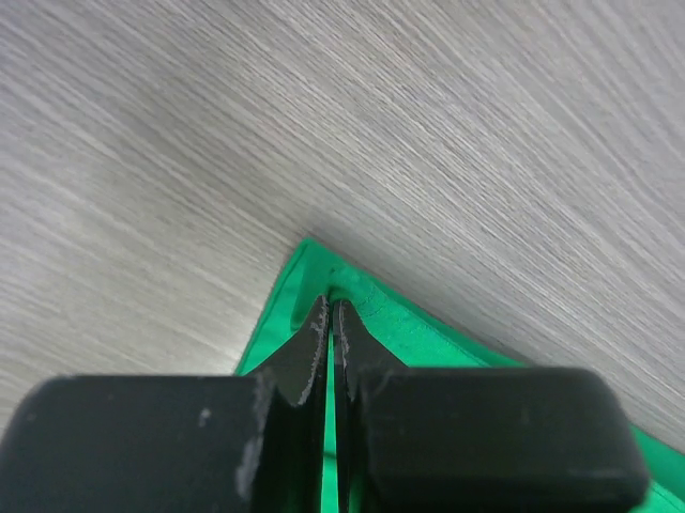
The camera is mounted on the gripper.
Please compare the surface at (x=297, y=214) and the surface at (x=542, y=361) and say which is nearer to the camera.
The surface at (x=297, y=214).

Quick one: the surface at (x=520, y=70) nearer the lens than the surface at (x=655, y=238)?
Yes.

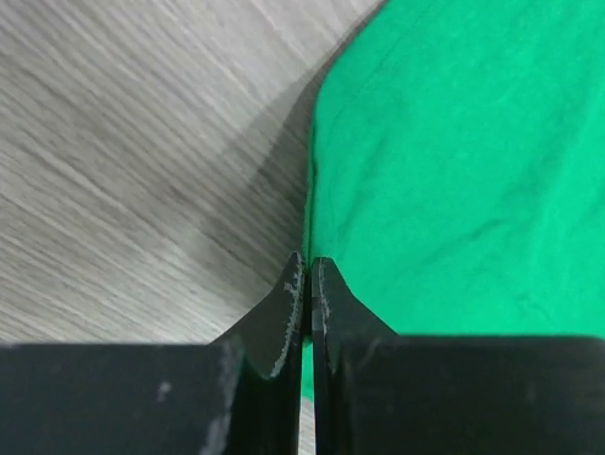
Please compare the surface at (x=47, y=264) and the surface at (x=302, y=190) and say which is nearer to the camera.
The surface at (x=47, y=264).

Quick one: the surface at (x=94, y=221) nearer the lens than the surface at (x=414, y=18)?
Yes.

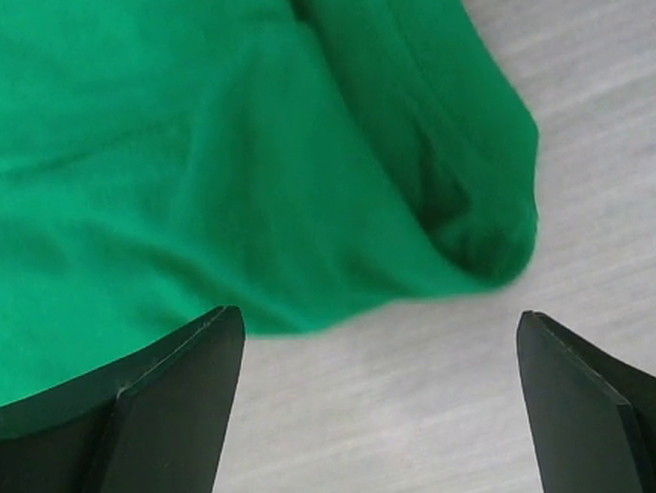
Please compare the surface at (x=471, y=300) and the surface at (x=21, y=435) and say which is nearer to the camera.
The surface at (x=21, y=435).

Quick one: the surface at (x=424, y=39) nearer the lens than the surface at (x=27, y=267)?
Yes.

